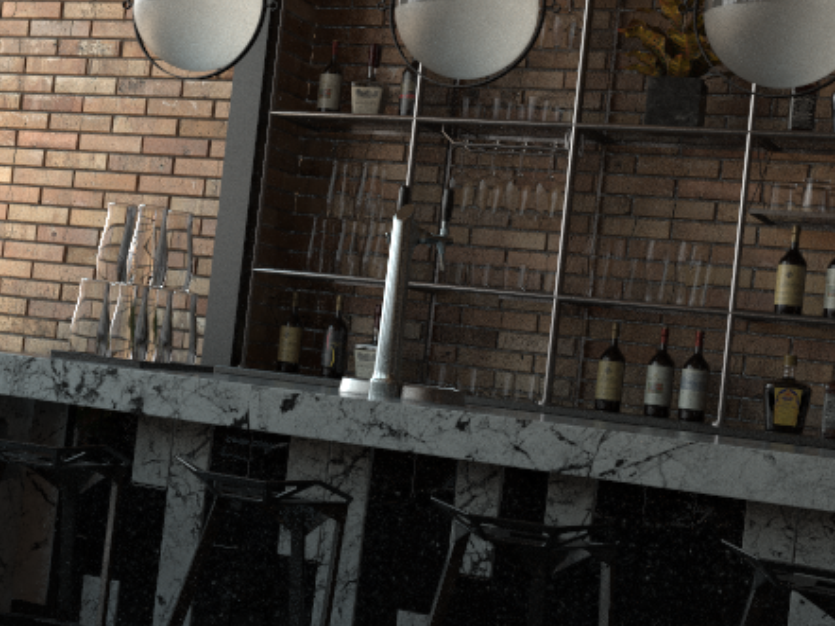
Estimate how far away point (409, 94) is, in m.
5.946
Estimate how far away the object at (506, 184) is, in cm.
587.1
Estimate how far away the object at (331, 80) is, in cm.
617.1
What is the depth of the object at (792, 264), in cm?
533.6
